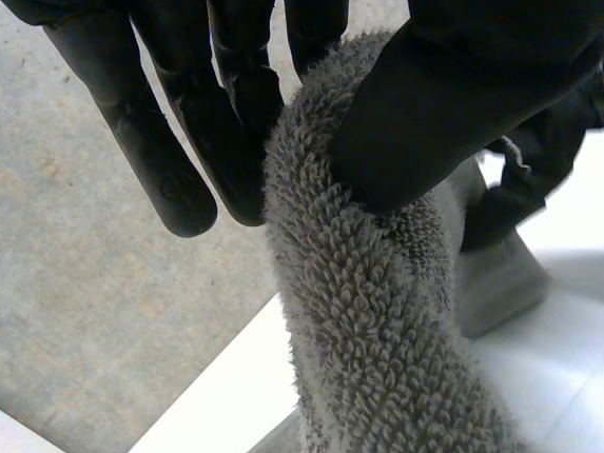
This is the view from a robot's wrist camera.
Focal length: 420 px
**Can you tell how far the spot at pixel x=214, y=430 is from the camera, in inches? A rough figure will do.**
Somewhere near 21 inches.

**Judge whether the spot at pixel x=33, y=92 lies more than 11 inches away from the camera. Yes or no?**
yes

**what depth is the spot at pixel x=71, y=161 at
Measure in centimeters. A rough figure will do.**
It's about 64 centimeters away.

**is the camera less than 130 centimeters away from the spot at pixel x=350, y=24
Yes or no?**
yes

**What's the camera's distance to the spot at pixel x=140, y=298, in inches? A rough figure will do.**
Somewhere near 27 inches.

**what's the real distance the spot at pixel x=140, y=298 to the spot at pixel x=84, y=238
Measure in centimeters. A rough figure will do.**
It comes to 13 centimeters.

